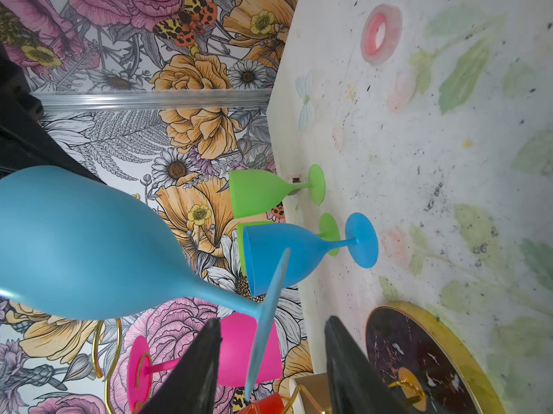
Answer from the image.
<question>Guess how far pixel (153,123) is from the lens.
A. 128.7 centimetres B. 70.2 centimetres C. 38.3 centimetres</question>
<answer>B. 70.2 centimetres</answer>
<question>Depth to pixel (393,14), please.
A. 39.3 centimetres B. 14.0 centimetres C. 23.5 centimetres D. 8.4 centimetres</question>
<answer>C. 23.5 centimetres</answer>
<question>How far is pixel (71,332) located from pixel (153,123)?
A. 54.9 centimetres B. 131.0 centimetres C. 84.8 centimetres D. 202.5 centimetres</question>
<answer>A. 54.9 centimetres</answer>
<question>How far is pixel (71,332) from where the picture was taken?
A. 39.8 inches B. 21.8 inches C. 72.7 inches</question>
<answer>B. 21.8 inches</answer>
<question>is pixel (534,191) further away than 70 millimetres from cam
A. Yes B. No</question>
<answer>A. Yes</answer>
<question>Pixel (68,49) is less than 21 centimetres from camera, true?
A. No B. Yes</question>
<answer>A. No</answer>
